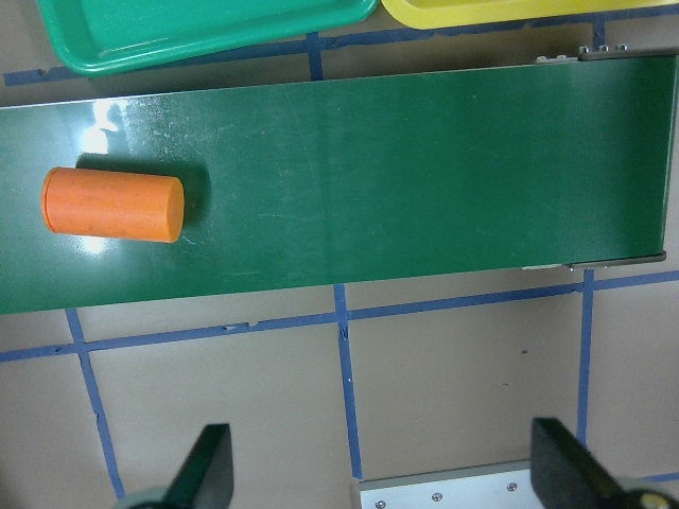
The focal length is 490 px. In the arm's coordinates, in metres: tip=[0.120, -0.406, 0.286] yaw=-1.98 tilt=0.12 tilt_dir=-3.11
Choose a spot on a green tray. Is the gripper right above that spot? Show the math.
Green tray: pixel (100, 37)
Spot straight below the gripper: (342, 268)
Offset right in the image ≈ -0.183 m
Offset up in the image ≈ 0.180 m
Image right, in the arm's axes = (cos(yaw), sin(yaw)) = (cos(-1.98), sin(-1.98)) = (-0.398, -0.917)
Image up, in the arm's axes = (-sin(yaw), cos(yaw)) = (0.917, -0.398)
Move = offset right × image right + offset up × image up = -0.183 × (-0.398, -0.917) + 0.180 × (0.917, -0.398) = (0.238, 0.096) m
Target = tip + move = (0.120, -0.406) + (0.238, 0.096) = (0.358, -0.310) m
Distance to move = √(0.238² + 0.096²) = 0.257 m
Lined up (within 0.02 m)? 0.257 ≥ 0.02, so no
